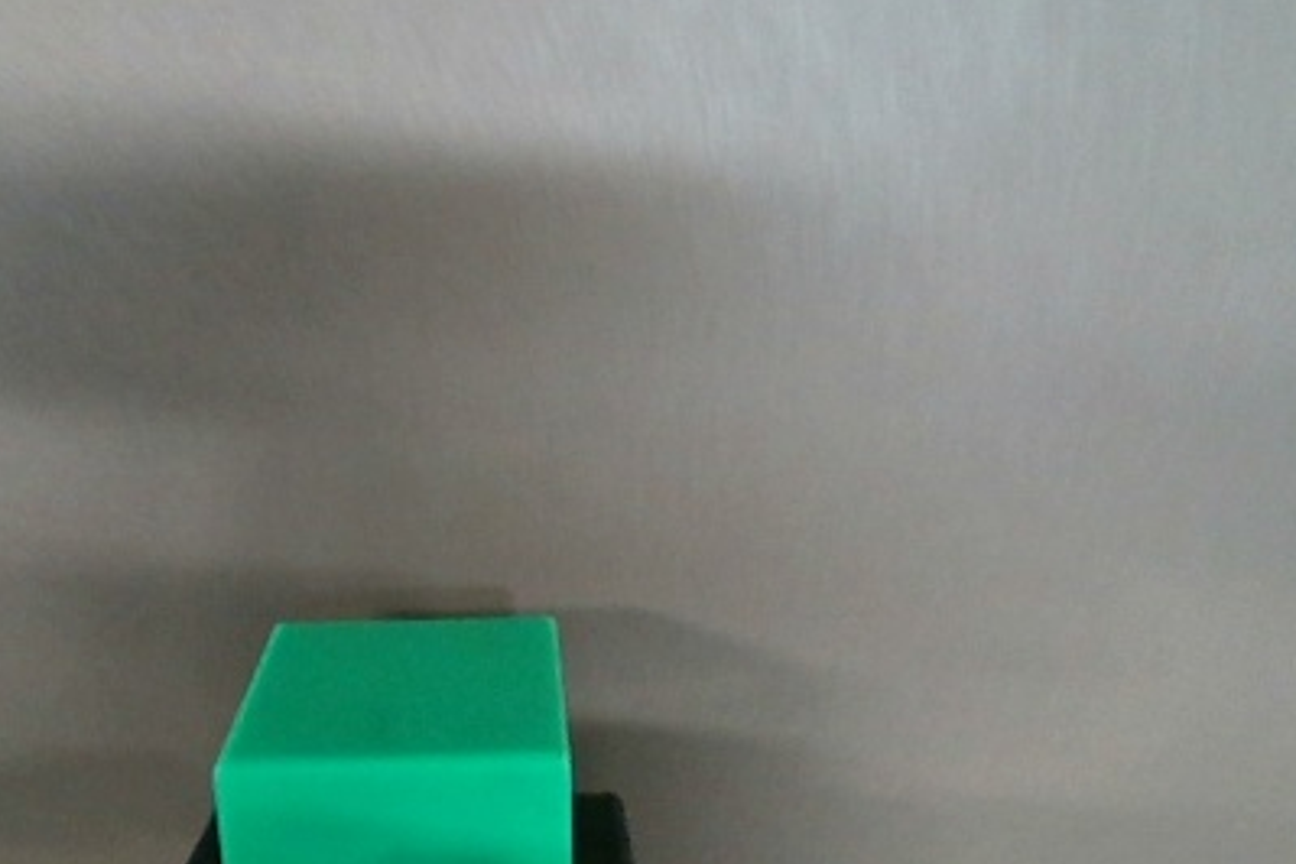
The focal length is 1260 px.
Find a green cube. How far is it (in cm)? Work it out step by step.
Pixel: (397, 764)
Edge pixels: (222, 838), (570, 838)
Span in pixels = 570 − 222 = 348 px
Actual span ≈ 3.5 cm
Depth = focal length × actual span ÷ span in pixels = 1260 × 3.5 ÷ 348 = 12.7 cm
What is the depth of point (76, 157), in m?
0.15
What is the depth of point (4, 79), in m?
0.15
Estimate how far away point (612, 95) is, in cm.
15.0
